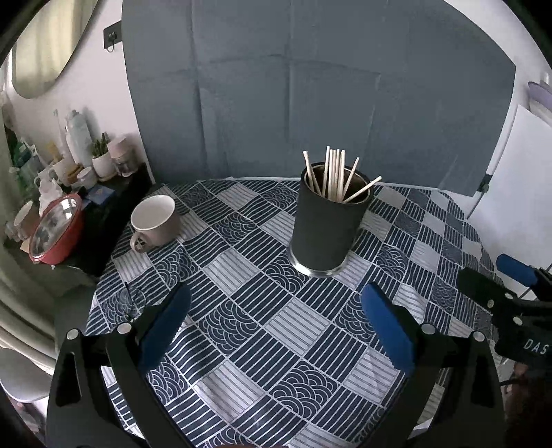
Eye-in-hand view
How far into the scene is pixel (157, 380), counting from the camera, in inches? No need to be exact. 9 in
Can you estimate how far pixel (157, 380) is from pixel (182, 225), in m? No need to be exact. 0.32 m
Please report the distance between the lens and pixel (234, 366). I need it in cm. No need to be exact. 25 cm
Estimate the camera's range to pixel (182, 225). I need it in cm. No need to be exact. 44 cm
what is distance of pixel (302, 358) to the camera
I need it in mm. 266 mm
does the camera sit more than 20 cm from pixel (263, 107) yes
